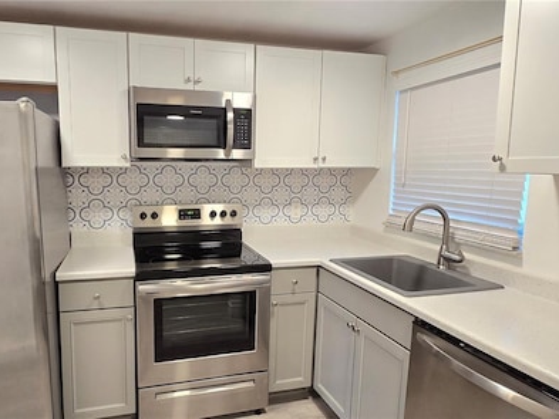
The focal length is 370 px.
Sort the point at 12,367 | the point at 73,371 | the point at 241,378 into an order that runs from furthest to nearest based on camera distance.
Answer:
the point at 241,378 → the point at 73,371 → the point at 12,367

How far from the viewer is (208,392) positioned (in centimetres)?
201

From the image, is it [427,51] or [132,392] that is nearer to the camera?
[132,392]

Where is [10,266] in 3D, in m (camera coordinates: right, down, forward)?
(-1.11, 0.24, 1.39)

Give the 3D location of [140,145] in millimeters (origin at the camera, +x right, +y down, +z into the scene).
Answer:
(-776, -355, 1974)

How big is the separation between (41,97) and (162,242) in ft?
3.79

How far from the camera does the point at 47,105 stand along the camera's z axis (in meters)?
2.10

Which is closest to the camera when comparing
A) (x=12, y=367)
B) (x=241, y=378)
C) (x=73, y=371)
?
(x=12, y=367)

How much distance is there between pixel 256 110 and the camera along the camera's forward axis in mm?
2302

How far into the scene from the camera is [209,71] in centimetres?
216

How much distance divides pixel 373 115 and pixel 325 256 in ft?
3.41

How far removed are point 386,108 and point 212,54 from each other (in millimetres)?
1211

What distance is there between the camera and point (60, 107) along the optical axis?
1.87m

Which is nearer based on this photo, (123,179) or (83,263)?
(83,263)

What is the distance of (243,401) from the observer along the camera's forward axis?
2100 mm

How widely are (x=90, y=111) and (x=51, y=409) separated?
1.50 m

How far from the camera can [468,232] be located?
208 centimetres

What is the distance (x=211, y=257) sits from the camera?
7.07 ft

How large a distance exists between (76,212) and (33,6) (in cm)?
117

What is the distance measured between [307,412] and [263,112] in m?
1.81

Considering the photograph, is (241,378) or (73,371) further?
(241,378)

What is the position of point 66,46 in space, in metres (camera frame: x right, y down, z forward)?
(-1.14, -0.88, 1.85)

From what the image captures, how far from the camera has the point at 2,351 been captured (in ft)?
4.67
